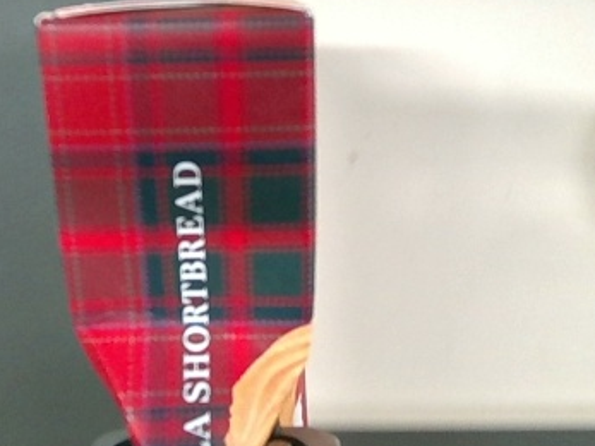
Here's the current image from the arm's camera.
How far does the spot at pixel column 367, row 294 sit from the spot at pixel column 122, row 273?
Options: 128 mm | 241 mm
241 mm

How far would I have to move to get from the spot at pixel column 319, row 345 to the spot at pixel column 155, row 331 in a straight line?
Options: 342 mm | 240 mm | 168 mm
240 mm

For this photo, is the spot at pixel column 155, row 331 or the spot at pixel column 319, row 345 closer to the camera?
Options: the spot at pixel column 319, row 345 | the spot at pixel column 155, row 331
the spot at pixel column 155, row 331

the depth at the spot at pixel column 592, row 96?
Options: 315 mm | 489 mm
315 mm

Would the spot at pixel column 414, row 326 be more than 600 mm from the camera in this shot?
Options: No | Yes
No

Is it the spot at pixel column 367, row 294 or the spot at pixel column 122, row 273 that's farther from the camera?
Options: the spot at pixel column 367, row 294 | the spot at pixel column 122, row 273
the spot at pixel column 367, row 294

